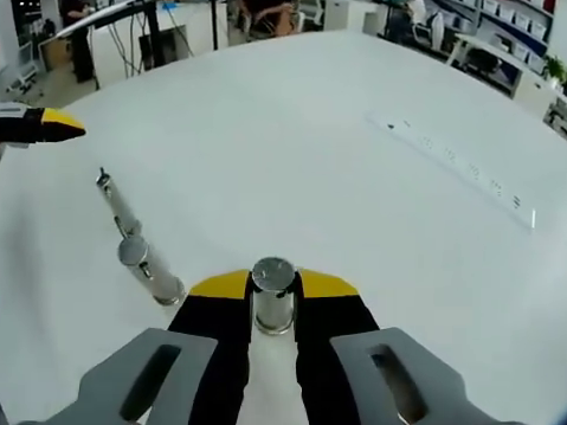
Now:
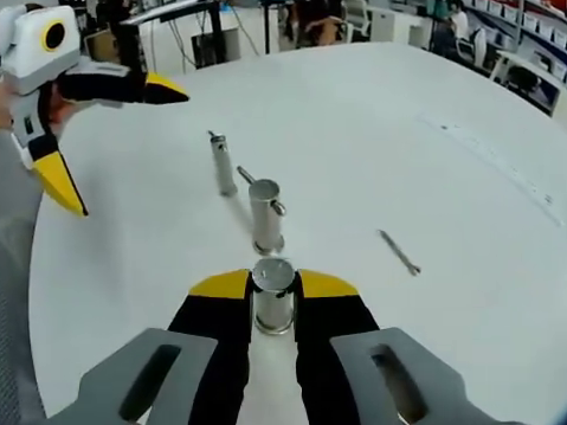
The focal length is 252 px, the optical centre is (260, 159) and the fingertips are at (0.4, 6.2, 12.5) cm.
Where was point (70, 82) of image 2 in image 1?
out of view
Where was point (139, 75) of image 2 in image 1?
[35, 114]
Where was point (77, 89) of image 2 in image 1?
out of view
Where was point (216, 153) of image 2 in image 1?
[104, 194]
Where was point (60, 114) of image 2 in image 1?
out of view
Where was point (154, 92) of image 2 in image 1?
[52, 130]
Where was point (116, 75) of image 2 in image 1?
[16, 116]
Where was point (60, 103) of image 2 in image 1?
out of view
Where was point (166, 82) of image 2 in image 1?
[62, 117]
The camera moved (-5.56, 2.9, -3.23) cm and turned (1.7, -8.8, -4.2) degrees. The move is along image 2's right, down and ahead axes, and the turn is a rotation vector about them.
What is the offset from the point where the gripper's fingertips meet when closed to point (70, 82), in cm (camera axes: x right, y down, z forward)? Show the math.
Same point in image 1: out of view, so can't triangulate
Depth: about 17.0 cm
Right of the camera: about -17.1 cm
Down from the camera: about -7.0 cm
From the fingertips = (right, down, depth) - fingertips = (-17.1, -7.0, 17.0) - (0.4, 6.2, 12.5) = (-17.5, -13.2, 4.5) cm
If I closed now, would that point be between the fingertips? no
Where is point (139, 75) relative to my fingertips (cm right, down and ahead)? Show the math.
Same point in image 1: (35, 114)
Lens distortion: too large to triangulate
Depth: about 21.4 cm
Right of the camera: about -11.8 cm
Down from the camera: about -8.2 cm
From the fingertips = (right, down, depth) - fingertips = (-11.8, -8.2, 21.4) - (0.4, 6.2, 12.5) = (-12.2, -14.4, 8.9) cm
If I closed now, would that point be between the fingertips? no
